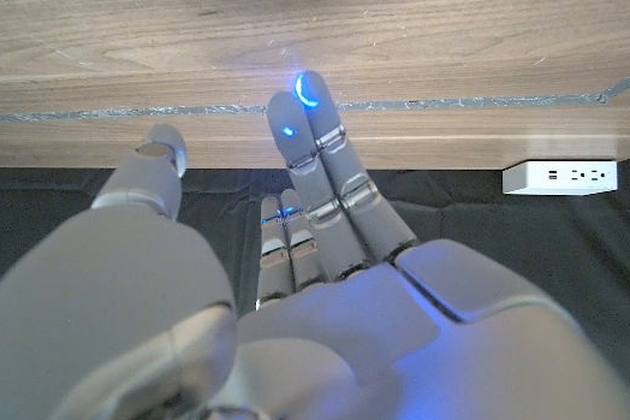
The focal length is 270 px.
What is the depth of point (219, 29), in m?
0.200
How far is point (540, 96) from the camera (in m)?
0.270
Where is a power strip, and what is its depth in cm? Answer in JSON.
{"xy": [535, 178], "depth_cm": 45.5}
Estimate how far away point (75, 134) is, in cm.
42.0
